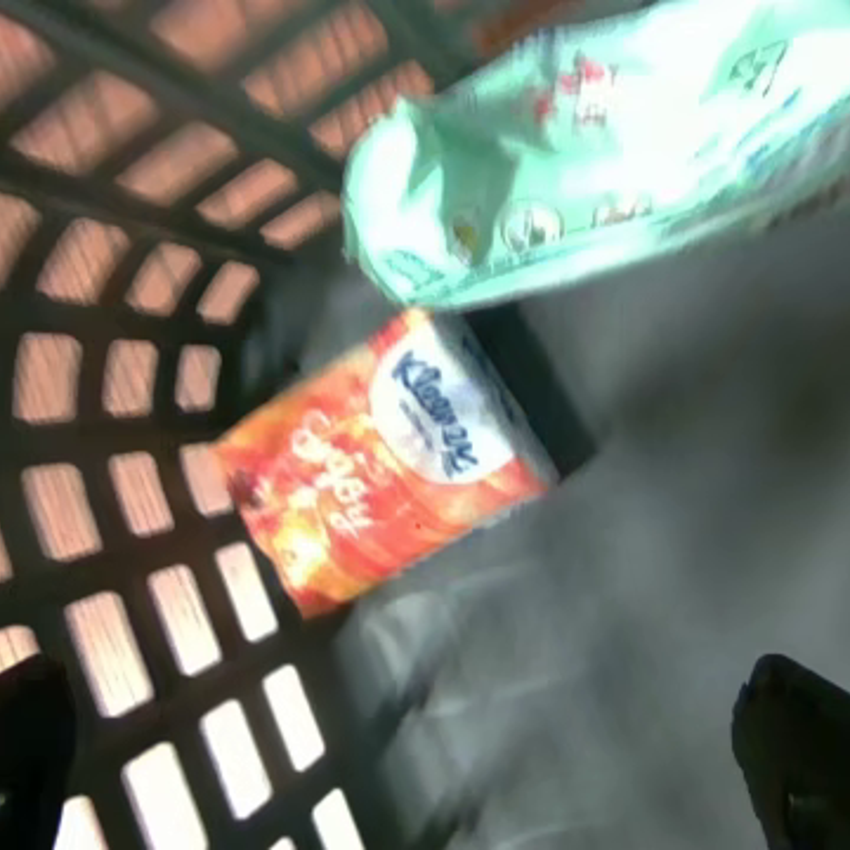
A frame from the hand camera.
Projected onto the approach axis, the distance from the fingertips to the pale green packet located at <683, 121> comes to 7.6 cm.
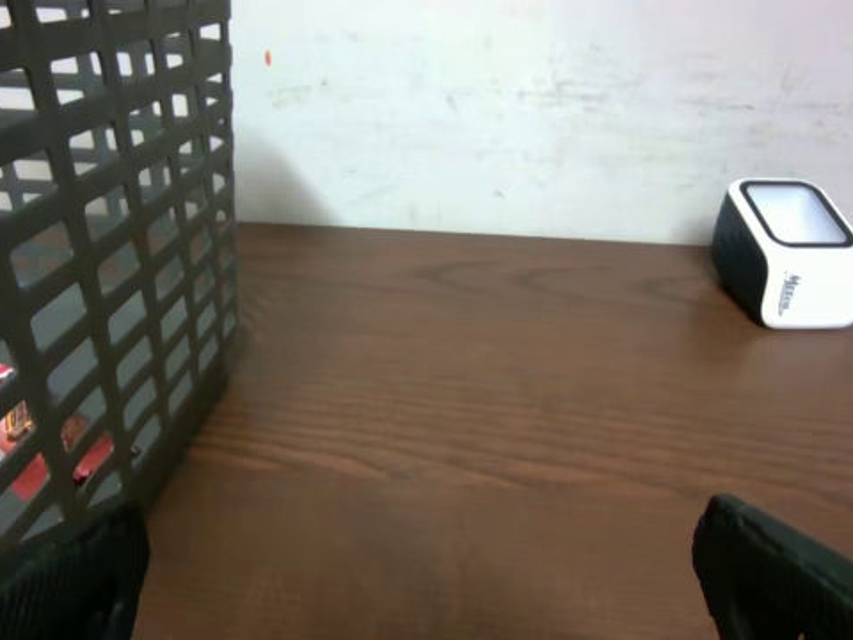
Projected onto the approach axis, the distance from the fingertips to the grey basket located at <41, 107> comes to 10.2 cm.
